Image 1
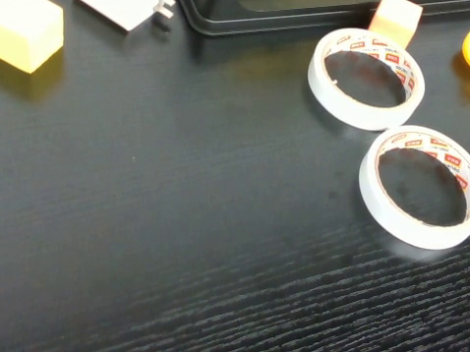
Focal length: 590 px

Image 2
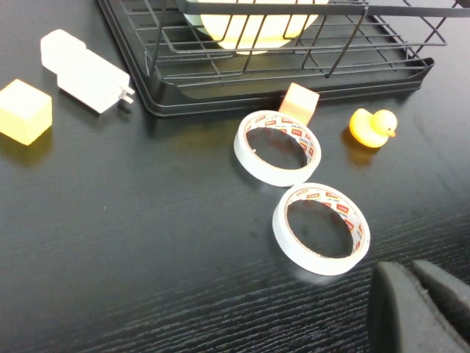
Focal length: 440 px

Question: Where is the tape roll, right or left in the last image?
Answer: Right

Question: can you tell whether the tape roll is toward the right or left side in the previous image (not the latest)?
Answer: Right

